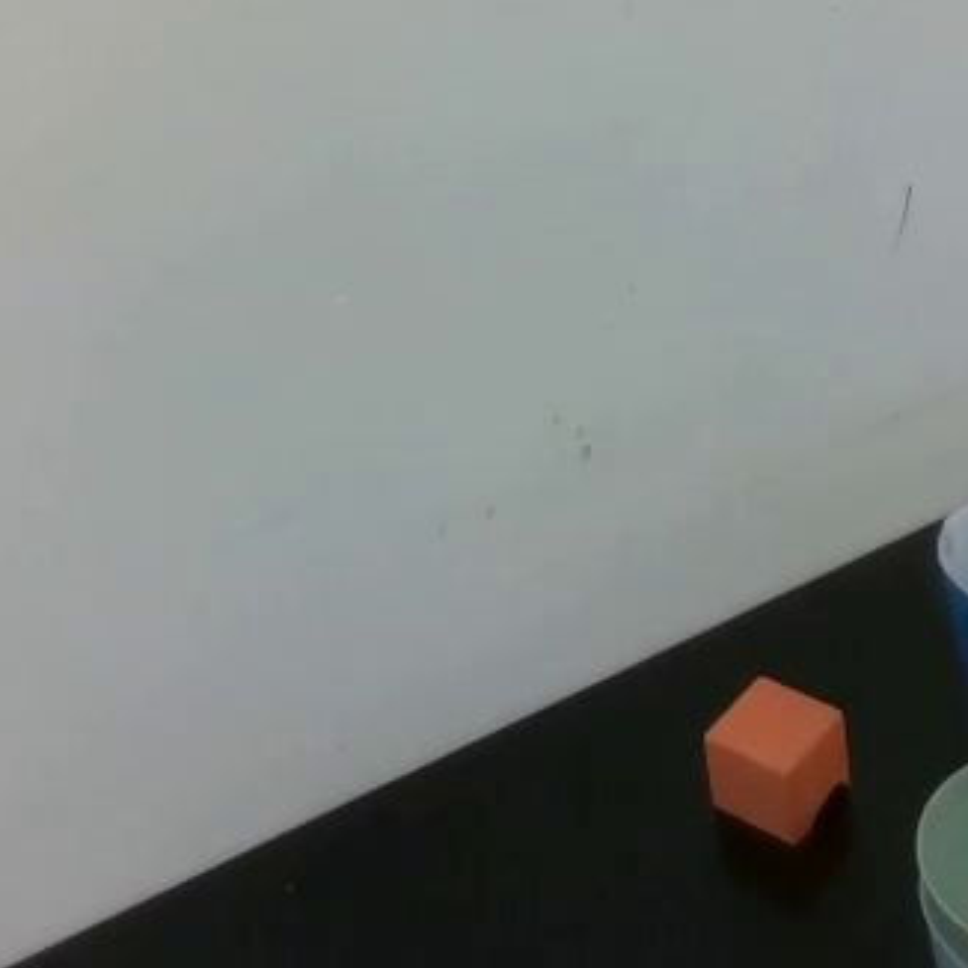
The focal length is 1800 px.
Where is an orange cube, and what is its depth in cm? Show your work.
Position in the image: (776, 743)
Endpoints: (746, 822), (808, 697)
Size in pixels = sqrt((808 - 746)^2 + (822 - 697)^2) = 140 px
Physical size ≈ 5.1 cm
Depth = focal length * physical size / size in pixels = 1800 * 5.1 / 140 = 65.6 cm
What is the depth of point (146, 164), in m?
0.56
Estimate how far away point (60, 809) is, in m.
0.66
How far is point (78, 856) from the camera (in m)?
0.67
